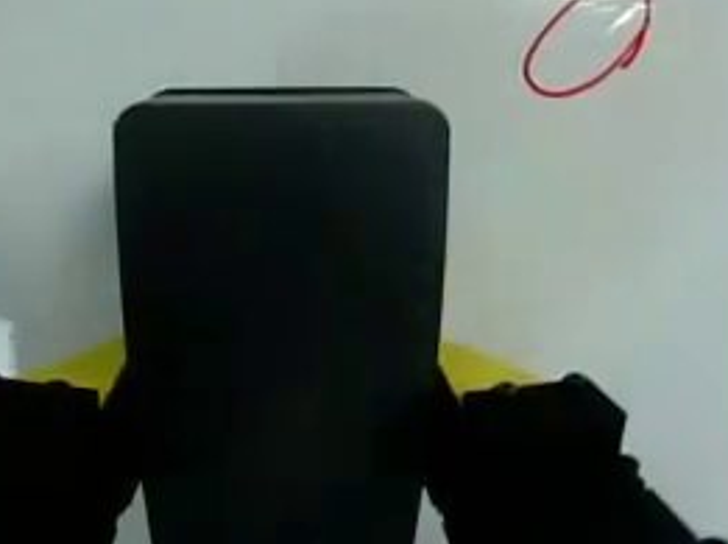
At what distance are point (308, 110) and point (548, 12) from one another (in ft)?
0.272

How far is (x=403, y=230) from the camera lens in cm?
8.4

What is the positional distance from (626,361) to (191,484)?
0.116 meters

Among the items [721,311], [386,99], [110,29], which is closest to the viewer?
[386,99]

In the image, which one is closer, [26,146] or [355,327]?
[355,327]

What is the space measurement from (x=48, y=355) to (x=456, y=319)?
0.104 m

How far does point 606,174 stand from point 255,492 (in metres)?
0.108

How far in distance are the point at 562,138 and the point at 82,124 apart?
0.116 metres

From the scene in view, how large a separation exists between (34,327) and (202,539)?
0.077 metres

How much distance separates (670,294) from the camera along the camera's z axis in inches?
5.82

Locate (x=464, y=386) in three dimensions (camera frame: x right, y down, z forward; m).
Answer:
(0.017, 0.019, 0.095)

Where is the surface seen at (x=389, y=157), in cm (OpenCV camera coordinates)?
(0.4, -1.6, 8.0)

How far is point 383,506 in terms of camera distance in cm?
9.7

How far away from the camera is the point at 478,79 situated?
0.130 m

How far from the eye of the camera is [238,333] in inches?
3.32

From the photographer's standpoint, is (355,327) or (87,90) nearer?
(355,327)

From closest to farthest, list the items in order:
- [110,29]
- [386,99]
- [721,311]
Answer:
1. [386,99]
2. [110,29]
3. [721,311]

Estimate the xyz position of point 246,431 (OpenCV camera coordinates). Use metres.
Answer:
(-0.017, 0.026, 0.089)

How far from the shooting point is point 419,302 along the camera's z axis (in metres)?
0.087

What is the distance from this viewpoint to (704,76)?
0.135m

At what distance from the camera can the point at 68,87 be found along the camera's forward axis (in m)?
0.122

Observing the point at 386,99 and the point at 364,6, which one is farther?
the point at 364,6

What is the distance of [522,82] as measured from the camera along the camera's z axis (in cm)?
13.1
